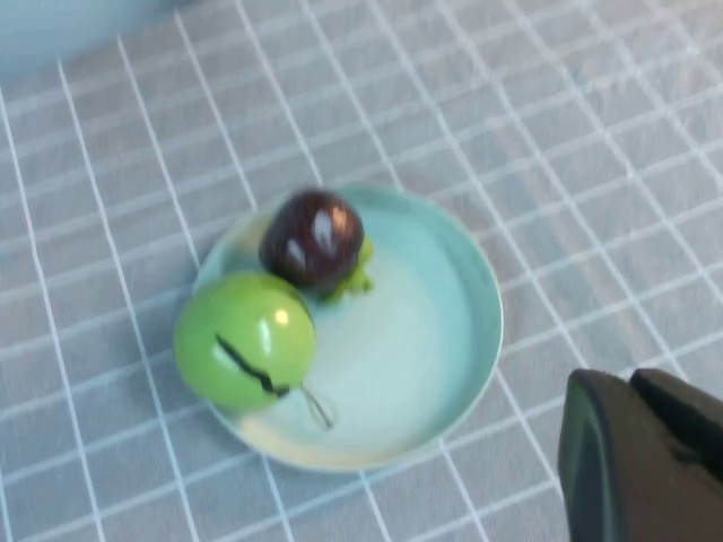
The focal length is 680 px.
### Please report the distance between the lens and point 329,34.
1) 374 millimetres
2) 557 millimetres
2)

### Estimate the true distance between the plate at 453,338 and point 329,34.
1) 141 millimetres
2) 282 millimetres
2)

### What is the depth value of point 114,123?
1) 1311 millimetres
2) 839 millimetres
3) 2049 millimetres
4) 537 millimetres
4)

